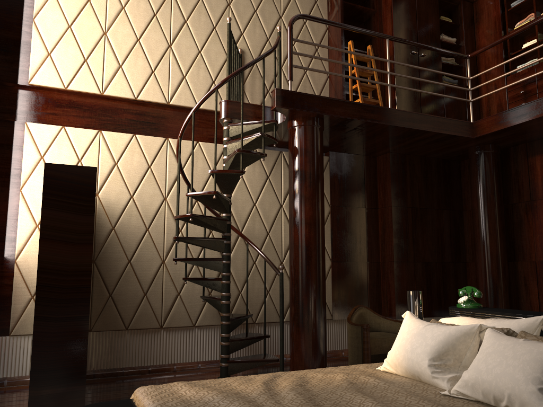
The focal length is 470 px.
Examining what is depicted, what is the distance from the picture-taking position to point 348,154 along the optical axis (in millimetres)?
5315

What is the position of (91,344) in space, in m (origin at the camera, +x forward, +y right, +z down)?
(4.00, -1.53, 1.20)

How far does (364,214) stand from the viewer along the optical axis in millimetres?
5298

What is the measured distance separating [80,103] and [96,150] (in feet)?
1.60

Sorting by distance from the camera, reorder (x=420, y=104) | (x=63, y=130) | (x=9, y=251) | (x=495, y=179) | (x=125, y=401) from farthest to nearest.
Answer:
(x=420, y=104) > (x=495, y=179) > (x=63, y=130) > (x=9, y=251) > (x=125, y=401)

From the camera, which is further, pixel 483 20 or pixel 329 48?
pixel 483 20

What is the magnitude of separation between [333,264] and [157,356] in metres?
2.02

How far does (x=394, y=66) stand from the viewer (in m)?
5.21

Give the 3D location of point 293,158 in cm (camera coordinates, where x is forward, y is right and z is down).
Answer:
(406, 19, -39)

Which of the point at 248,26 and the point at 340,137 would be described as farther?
the point at 248,26

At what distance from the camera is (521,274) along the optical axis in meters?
4.86

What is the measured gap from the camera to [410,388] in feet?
6.69

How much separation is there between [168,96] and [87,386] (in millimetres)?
2648

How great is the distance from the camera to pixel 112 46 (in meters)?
4.38

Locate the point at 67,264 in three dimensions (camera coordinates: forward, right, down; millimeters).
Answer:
(2870, -1244, 371)

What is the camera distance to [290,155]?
4104 millimetres

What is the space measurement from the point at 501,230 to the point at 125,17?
4.29m

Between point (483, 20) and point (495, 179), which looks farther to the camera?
point (483, 20)

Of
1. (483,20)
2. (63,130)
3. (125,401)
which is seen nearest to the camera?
(125,401)

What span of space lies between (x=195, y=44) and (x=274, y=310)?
2.78 meters

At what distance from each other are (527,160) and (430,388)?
3.68 metres

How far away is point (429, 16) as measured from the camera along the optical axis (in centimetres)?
553

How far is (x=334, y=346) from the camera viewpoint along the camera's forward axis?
496 centimetres
